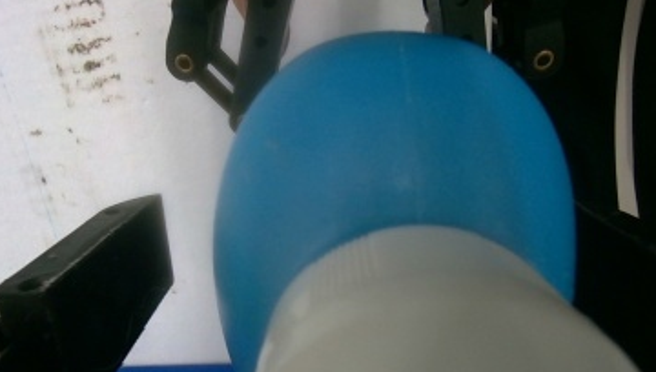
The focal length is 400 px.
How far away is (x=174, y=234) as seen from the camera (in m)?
0.268

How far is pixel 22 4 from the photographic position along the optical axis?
232mm

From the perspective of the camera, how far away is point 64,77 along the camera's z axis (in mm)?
242

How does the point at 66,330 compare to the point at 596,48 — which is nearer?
the point at 66,330

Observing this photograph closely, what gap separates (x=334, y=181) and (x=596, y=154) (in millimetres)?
340

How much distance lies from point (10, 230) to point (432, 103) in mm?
320

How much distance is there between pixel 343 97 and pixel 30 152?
0.273 meters

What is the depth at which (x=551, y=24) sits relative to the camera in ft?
0.331

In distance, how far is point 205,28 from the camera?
10.6cm

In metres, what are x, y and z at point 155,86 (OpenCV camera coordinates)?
(-0.107, -0.061, 0.243)

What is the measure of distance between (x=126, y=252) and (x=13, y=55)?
0.240 meters

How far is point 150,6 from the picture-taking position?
0.231 m

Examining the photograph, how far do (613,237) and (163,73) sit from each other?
0.786 ft

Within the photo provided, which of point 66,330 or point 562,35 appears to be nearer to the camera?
point 66,330

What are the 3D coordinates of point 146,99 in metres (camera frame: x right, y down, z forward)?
(-0.114, -0.054, 0.245)

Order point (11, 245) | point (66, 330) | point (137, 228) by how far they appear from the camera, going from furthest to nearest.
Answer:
point (11, 245) → point (137, 228) → point (66, 330)

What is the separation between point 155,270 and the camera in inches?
3.59

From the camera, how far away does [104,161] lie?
0.840ft

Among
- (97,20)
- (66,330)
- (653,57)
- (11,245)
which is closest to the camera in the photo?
(66,330)

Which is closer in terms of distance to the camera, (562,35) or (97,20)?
(562,35)

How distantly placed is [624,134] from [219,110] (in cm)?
30.7

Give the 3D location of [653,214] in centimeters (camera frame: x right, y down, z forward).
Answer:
(26.5, 2.3, 32.7)

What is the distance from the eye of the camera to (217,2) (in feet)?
0.340
